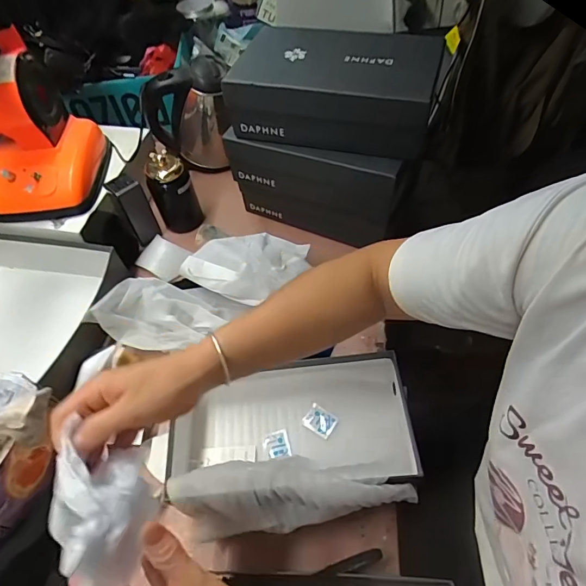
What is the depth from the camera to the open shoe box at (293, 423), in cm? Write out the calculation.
Opposite edges: (168, 432), (412, 432)
Physical size parallel to the image plane ≈ 32.5 cm
Size in the image = 412 − 168 = 244 px
Focal length ≈ 430 px
Depth = focal length × physical size ÷ size in the image = 430 × 32.5 ÷ 244 = 57.3 cm
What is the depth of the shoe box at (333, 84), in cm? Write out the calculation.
Opposite edges: (222, 80), (431, 104)
Physical size parallel to the image plane ≈ 33.9 cm
Size in the image = √((431 − 222)² + (104 − 80)²) = 210 px
Depth = focal length × physical size ÷ size in the image = 430 × 33.9 ÷ 210 = 69.4 cm
